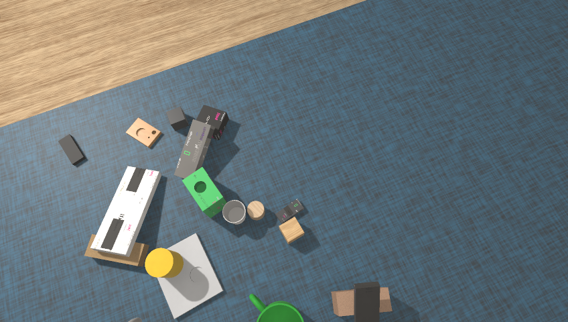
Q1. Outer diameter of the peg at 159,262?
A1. approx. 2 inches

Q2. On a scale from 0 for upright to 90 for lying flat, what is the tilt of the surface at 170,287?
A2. approx. 90°

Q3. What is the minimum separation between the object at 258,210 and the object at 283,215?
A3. approx. 1 inch

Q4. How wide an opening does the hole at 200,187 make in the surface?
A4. approx. 1 inch

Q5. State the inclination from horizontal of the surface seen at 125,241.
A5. approx. 10°

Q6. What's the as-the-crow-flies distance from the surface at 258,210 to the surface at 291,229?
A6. approx. 3 inches

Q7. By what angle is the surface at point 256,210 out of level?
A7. approx. 0°

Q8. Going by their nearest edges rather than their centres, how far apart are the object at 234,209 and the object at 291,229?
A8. approx. 3 inches

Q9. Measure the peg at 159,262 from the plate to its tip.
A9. approx. 3 inches

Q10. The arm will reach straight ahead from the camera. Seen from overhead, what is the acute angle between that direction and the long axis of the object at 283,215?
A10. approx. 56°

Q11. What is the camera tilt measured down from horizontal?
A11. approx. 70°

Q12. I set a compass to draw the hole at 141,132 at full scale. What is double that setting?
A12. approx. 1 inch

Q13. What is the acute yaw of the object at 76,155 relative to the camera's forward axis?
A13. approx. 37°

